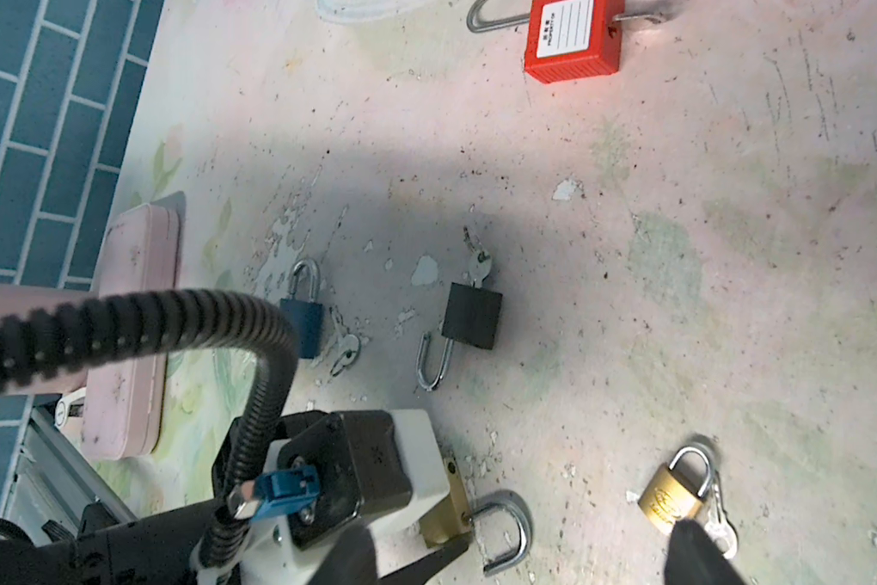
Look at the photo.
1. After mirroring the image left-to-right, which would appear higher, the smaller brass padlock at pixel (672, 502) or the blue padlock at pixel (311, 316)? Answer in JSON.
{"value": "the blue padlock"}
2. Which statement about distance from the camera is false: the smaller brass padlock at pixel (672, 502) is nearer or the blue padlock at pixel (311, 316) is nearer? Answer in JSON.
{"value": "the blue padlock is nearer"}
3. If the smaller brass padlock at pixel (672, 502) and the blue padlock at pixel (311, 316) were packed into a tray keeping their left-to-right order from the photo, which end would the smaller brass padlock at pixel (672, 502) go in, left or right? Answer in JSON.
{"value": "right"}
4. A person facing the same way as the camera: which side of the blue padlock at pixel (311, 316) is the smaller brass padlock at pixel (672, 502) on for them, right or left? Answer in JSON.
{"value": "right"}
